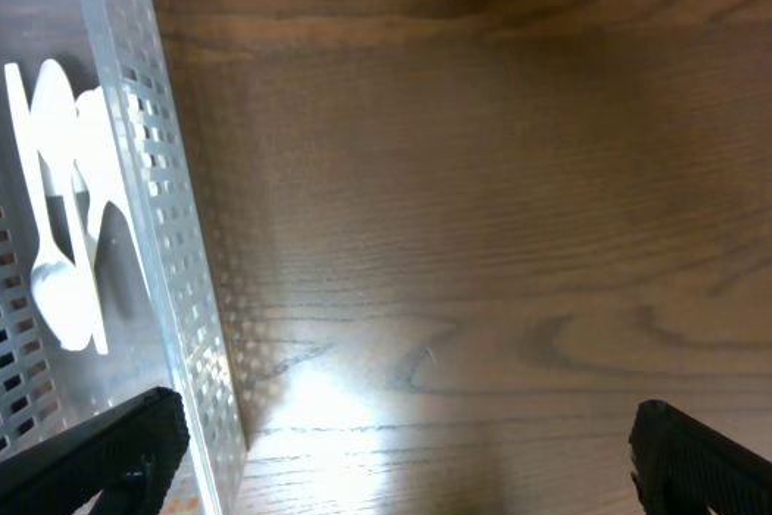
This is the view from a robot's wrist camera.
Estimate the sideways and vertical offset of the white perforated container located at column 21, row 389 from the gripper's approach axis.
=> left 21.9 centimeters and down 10.9 centimeters
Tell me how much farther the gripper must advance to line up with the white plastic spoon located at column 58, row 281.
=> approx. 17.4 centimeters
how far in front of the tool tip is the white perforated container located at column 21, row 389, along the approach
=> approx. 14.0 centimeters
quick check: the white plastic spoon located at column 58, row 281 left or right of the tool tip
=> left
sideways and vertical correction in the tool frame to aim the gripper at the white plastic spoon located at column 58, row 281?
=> left 20.5 centimeters and down 5.8 centimeters
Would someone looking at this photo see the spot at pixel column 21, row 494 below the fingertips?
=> yes
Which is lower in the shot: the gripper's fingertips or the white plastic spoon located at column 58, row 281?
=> the gripper's fingertips
